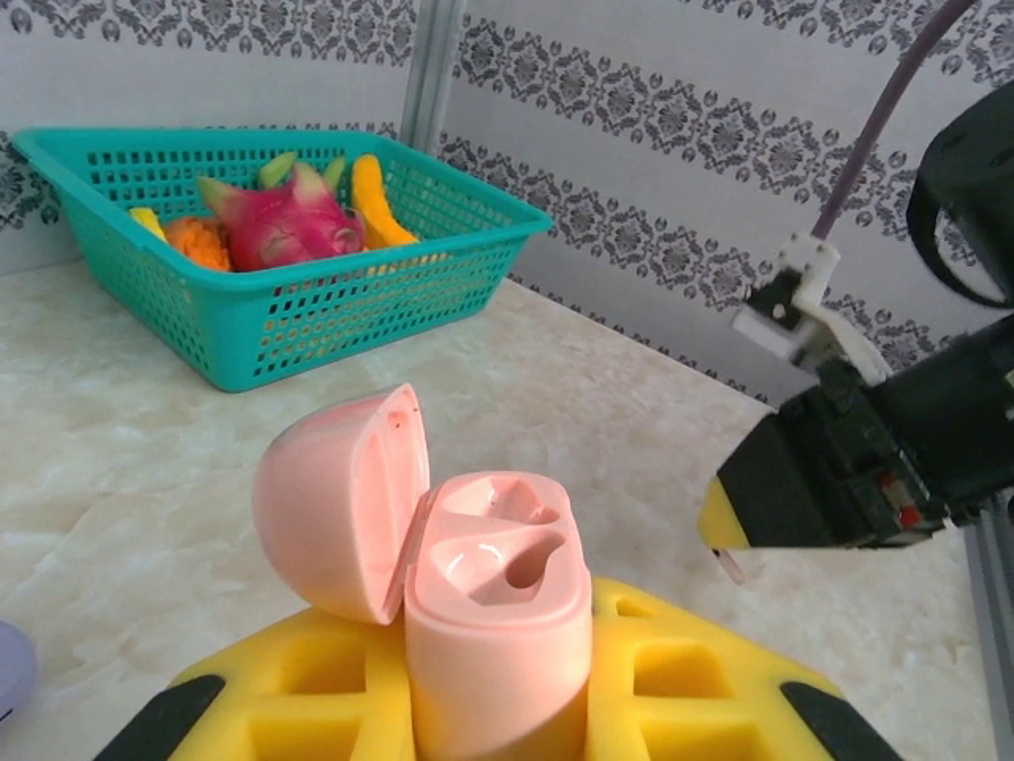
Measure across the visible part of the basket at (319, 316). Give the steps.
True size ≈ 34.3 cm
Edge pixels: (86, 260), (515, 260)
Apparent size = 515 − 86 = 429 px
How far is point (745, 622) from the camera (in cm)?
36.1
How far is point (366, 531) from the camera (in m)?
0.062
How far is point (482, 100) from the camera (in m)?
0.736
